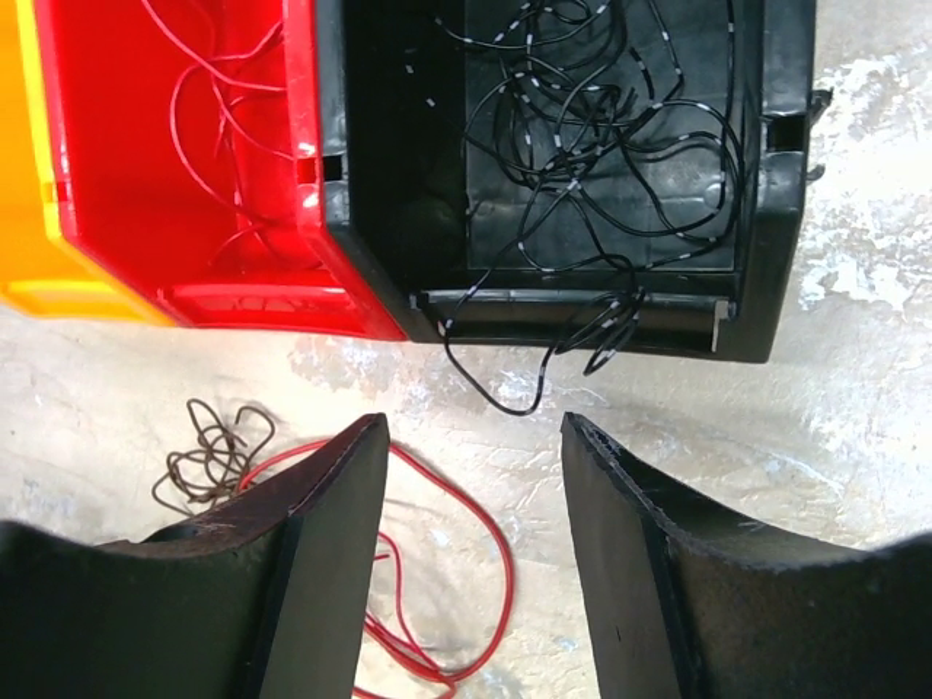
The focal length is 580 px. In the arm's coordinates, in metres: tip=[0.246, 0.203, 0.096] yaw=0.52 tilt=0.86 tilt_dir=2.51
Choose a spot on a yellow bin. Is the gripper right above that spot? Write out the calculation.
Yellow bin: at (47, 280)
Where the gripper would land: (566, 381)
Error right in the image: about -0.248 m
Error up in the image: about 0.042 m
Image right, in the arm's axes = (cos(yaw), sin(yaw)) = (cos(0.52), sin(0.52)) = (0.868, 0.497)
Image up, in the arm's axes = (-sin(yaw), cos(yaw)) = (-0.497, 0.868)
Move = error right * image right + error up * image up = -0.248 * (0.868, 0.497) + 0.042 * (-0.497, 0.868) = (-0.236, -0.087) m
New position = tip + move = (0.246, 0.203) + (-0.236, -0.087) = (0.010, 0.116) m
Length of the move = sqrt((-0.236)^2 + (-0.087)^2) = 0.252 m
Lined up (within 0.02 m)? 0.252 >= 0.02, so no
